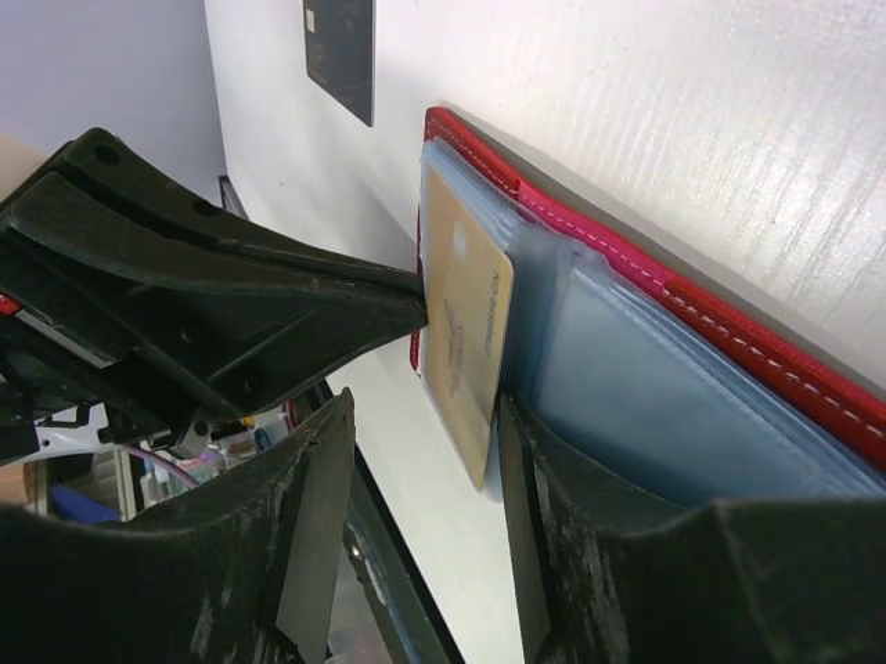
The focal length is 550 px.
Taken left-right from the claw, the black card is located 3.6 cm left.
